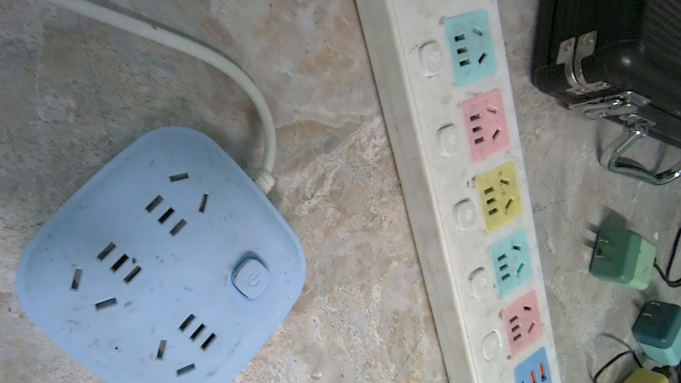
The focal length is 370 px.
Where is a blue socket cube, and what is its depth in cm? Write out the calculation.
Pixel: (161, 271)
Opposite edges: (78, 190), (256, 354)
Apparent size = √((256 - 78)² + (354 - 190)²) = 242 px
Physical size ≈ 9.8 cm
Depth = focal length × physical size / apparent size = 370 × 9.8 / 242 = 15.0 cm
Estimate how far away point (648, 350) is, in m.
0.361
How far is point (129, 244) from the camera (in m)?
0.148
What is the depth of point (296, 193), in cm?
20.9
